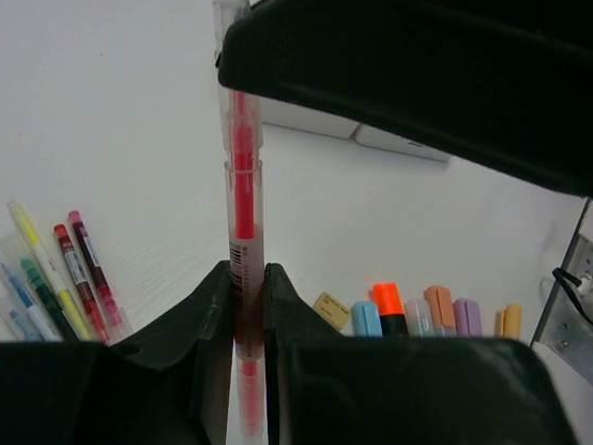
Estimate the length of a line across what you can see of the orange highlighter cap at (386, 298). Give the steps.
True size ≈ 3.1 cm
Opposite edges: (383, 283), (390, 314)
Size in the image = √((390 − 383)² + (314 − 283)²) = 32 px
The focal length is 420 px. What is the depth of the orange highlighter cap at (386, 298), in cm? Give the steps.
Depth = focal length × true size ÷ size in the image = 420 × 3.1 ÷ 32 = 40.7 cm
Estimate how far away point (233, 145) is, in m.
0.101
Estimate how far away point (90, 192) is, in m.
0.384
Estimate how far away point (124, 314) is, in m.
0.337
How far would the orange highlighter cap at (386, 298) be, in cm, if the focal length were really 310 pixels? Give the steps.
Depth = focal length × true size ÷ size in the image = 310 × 3.1 ÷ 32 = 30.0 cm
